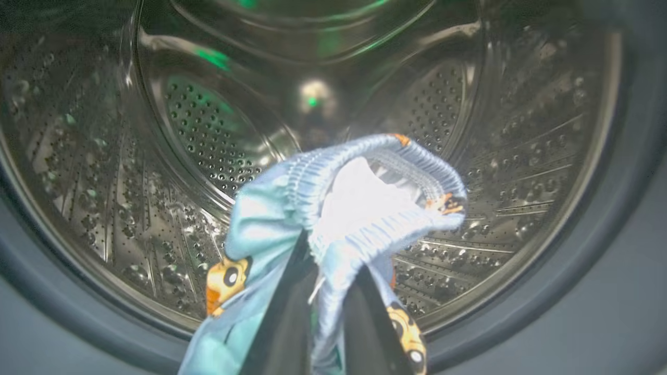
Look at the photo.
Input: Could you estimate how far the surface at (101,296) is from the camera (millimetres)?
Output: 168 millimetres.
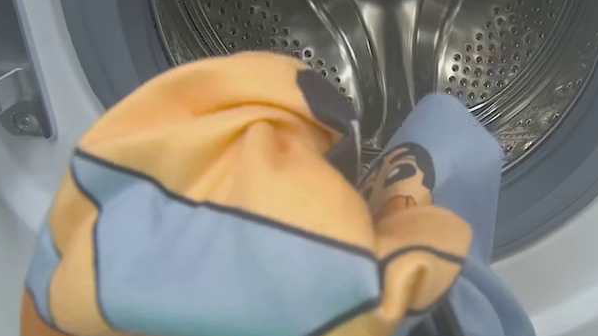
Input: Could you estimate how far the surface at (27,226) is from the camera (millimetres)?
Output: 325 millimetres.
